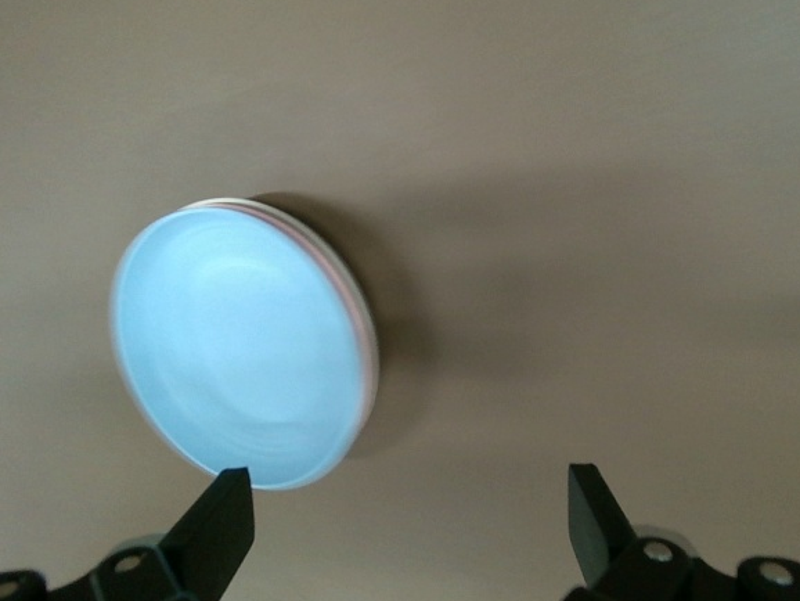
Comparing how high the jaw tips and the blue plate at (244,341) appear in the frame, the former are lower.
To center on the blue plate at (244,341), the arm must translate left.
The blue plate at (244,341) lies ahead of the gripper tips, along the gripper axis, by 205 mm.
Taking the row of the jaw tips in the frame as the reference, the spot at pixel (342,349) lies above it.
